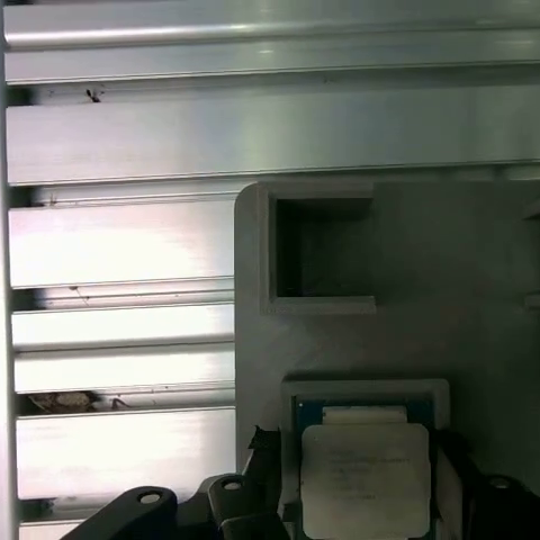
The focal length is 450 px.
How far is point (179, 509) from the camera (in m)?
0.105
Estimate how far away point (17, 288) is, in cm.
16.9
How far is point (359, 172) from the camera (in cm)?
17.3
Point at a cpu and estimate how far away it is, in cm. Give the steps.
Location: (366, 477)
Opposite edges: (300, 472), (431, 472)
Apparent size = 431 - 300 = 131 px
True size ~ 4.3 cm
Distance from the camera = focal length * true size / apparent size = 450 * 4.3 / 131 = 14.8 cm
